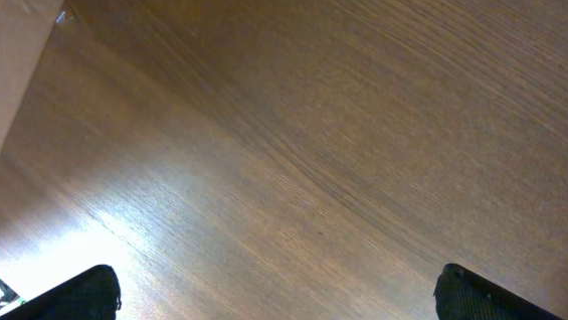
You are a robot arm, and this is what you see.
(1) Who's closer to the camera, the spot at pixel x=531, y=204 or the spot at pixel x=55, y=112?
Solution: the spot at pixel x=531, y=204
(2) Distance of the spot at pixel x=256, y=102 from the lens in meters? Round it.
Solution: roughly 0.36 metres
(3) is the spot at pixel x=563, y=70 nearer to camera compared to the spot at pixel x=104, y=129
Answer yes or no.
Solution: yes
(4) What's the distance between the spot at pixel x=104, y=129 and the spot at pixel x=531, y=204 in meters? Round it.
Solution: roughly 0.48 metres
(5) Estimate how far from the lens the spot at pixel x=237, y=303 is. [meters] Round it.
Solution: roughly 0.39 metres
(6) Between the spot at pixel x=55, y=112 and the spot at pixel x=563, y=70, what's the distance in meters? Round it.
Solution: roughly 0.57 metres
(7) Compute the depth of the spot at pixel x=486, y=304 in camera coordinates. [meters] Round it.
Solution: roughly 0.07 metres
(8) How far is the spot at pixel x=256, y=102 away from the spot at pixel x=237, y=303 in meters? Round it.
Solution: roughly 0.24 metres
